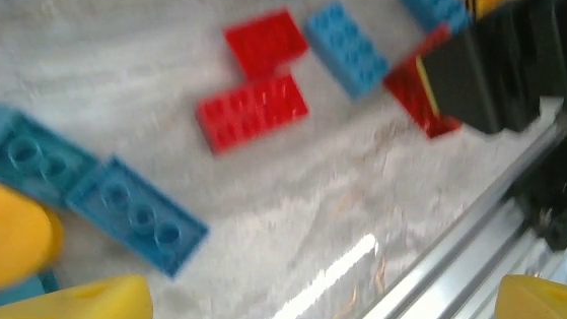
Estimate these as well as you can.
Sliding the light blue lego located at (336, 38) over to the blue brick located at (113, 197) would move it in the image in this vertical direction: down.
Moving the light blue lego located at (336, 38) over to the blue brick located at (113, 197) requires a horizontal shift in the frame to the left.
